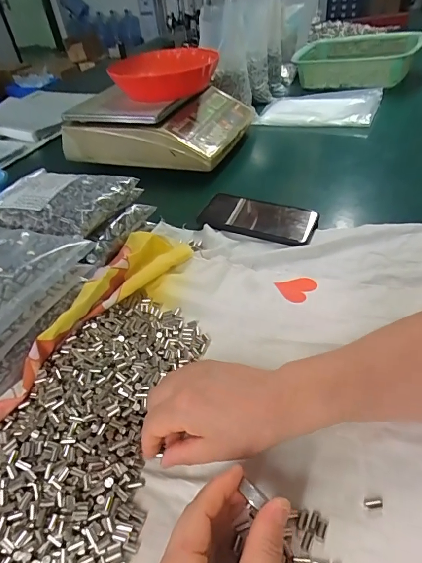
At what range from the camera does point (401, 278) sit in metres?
0.415

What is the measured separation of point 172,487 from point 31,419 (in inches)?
5.15

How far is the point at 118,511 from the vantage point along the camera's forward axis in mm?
267

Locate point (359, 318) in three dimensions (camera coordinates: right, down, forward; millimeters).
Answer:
(153, 38, 381)

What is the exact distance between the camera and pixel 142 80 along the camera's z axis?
0.648 metres

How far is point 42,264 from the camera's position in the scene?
0.359 metres

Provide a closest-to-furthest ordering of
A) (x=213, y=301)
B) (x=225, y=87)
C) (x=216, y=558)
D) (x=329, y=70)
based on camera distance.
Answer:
(x=216, y=558), (x=213, y=301), (x=225, y=87), (x=329, y=70)

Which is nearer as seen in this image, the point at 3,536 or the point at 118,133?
the point at 3,536

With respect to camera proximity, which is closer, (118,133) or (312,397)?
(312,397)

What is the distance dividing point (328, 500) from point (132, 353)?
20.8 cm

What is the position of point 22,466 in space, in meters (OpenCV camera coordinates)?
(-0.141, 0.139, 0.277)

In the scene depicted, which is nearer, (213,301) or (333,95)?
(213,301)

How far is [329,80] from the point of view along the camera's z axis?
3.107ft

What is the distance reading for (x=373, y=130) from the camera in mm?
760

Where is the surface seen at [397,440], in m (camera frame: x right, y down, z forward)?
(0.144, 0.123, 0.286)

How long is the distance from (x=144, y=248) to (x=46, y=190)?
0.457ft

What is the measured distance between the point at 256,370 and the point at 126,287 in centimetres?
20.9

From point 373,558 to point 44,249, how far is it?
368mm

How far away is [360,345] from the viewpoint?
28.9 cm

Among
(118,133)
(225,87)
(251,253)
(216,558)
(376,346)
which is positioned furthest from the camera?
(225,87)

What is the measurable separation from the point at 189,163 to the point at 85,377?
1.441 feet

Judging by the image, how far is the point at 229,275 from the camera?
0.454 metres

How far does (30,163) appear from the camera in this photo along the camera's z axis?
92.8 centimetres
